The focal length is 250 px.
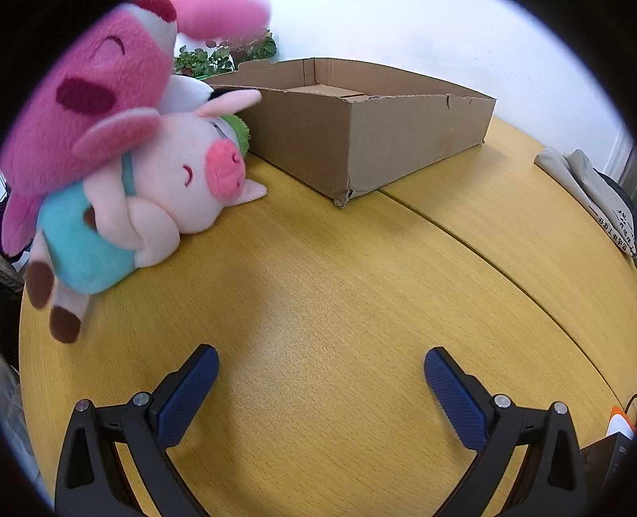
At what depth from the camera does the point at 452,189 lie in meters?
0.20

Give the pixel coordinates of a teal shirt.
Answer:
(91, 257)

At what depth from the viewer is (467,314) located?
12.4 cm

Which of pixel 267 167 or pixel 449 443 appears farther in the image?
pixel 267 167

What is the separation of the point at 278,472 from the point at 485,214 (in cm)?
24.1

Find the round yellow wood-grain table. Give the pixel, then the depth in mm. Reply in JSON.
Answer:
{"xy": [338, 278], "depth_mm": 139}

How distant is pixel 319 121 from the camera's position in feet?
0.46

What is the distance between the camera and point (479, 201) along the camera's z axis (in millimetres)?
193

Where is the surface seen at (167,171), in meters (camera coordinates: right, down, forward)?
(-0.087, -0.060, 0.111)

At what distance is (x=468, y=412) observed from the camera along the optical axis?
6.3cm

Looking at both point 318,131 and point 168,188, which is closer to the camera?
point 168,188

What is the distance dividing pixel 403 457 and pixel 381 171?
18.8 cm

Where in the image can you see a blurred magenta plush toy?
(80, 107)

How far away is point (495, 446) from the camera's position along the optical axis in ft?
0.14

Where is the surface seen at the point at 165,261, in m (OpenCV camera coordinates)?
(-0.107, -0.009, 0.146)

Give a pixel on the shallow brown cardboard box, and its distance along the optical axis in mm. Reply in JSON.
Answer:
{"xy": [358, 131], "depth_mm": 132}

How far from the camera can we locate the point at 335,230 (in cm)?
16.2

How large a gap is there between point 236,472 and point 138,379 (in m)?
0.07

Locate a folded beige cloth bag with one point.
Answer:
(589, 191)

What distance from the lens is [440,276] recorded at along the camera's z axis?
0.459 feet

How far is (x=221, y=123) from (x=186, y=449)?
19.1 centimetres

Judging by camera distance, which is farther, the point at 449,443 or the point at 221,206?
the point at 221,206
